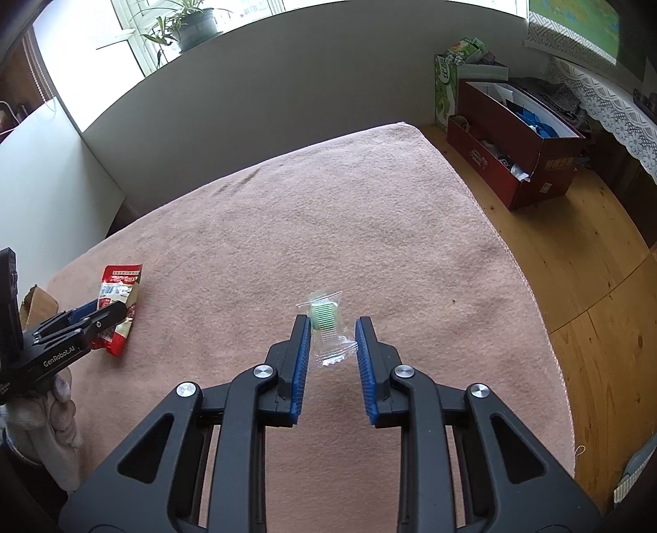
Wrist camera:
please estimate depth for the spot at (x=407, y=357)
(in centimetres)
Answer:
It's 13cm away.
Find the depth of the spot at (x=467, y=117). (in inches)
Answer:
I'd say 20in.
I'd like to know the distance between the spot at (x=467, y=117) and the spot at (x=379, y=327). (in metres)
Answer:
Just about 0.64m.
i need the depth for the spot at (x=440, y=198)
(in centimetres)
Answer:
About 19cm.
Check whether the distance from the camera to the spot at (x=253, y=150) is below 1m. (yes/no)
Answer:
Yes.
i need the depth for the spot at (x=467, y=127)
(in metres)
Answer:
Its depth is about 0.53m.
